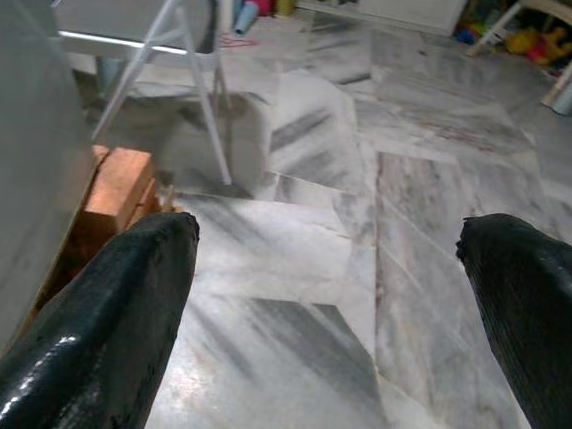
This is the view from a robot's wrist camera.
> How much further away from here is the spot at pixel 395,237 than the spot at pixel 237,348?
approximately 0.27 m
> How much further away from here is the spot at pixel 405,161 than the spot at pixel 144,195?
approximately 0.45 m
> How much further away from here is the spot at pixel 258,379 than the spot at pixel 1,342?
approximately 0.25 m
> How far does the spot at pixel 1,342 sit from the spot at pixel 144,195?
approximately 0.42 m
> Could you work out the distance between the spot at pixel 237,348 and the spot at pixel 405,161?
approximately 0.86 m
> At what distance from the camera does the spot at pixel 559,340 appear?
approximately 0.06 m
